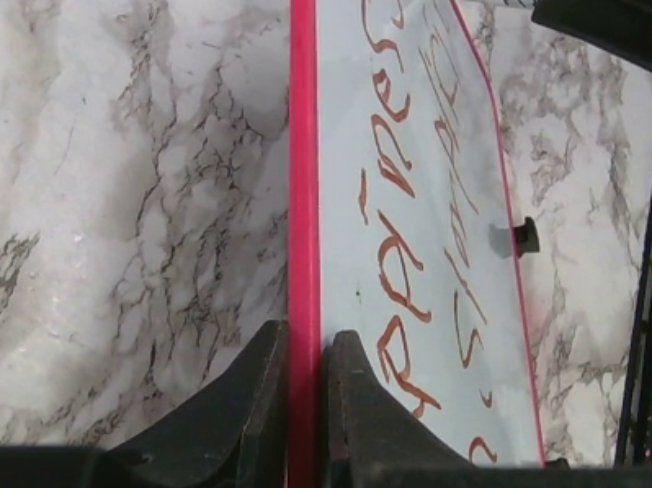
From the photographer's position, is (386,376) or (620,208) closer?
(386,376)

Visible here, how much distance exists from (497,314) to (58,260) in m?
0.22

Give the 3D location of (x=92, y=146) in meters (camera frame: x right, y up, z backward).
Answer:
(-0.119, 0.050, -0.329)

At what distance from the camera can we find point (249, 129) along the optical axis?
0.38 m

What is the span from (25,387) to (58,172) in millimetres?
106

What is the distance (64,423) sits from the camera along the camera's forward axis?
27.6 cm

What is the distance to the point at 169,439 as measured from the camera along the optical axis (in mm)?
81

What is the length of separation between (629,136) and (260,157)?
1.226ft

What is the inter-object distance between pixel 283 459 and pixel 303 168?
69mm

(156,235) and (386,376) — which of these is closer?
(386,376)

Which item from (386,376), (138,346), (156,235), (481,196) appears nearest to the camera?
(386,376)

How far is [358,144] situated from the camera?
0.20 meters

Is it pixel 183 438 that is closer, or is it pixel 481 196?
pixel 183 438

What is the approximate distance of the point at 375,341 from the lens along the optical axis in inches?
6.87

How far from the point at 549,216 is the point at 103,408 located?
34.6 cm

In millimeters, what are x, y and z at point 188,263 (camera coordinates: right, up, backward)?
(-71, -10, -330)

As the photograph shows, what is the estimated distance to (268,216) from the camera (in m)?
0.36

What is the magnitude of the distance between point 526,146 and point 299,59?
0.37m

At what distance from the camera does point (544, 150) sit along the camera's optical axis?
507 millimetres

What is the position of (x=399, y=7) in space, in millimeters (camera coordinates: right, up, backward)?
(32, 102, -278)

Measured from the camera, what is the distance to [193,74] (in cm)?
37.4

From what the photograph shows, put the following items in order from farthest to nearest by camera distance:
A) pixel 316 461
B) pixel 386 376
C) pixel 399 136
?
pixel 399 136
pixel 386 376
pixel 316 461

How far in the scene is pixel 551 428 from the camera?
1.337 ft
